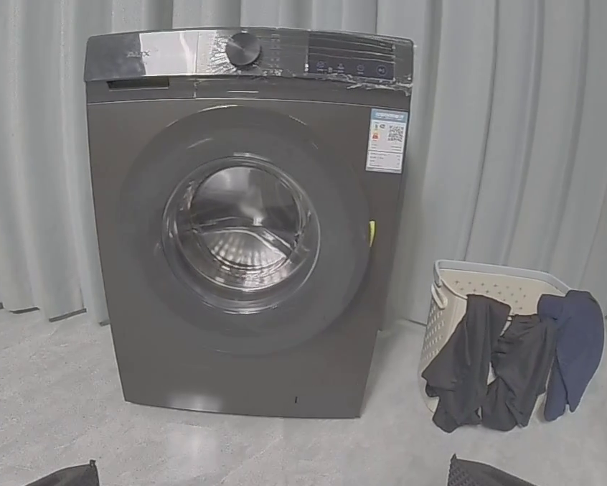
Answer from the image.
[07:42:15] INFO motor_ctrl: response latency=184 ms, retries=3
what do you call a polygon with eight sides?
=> an octagon
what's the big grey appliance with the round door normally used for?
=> washing clothes
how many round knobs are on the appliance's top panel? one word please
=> one
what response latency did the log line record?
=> 184 ms
Estimate depth: the machine at [244, 218]. Round it. Don't use digits.
=> Seventy-six centimetres
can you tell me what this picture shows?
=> a dark grey front-loading washing machine stands in front of pale curtains, with a light-coloured basket of dark clothes beside it on the floor.
I'd like to know the distance between pixel [502, 165] and the machine at [244, 218]. Round it. Don't use digits.
=> Ninety-three centimetres
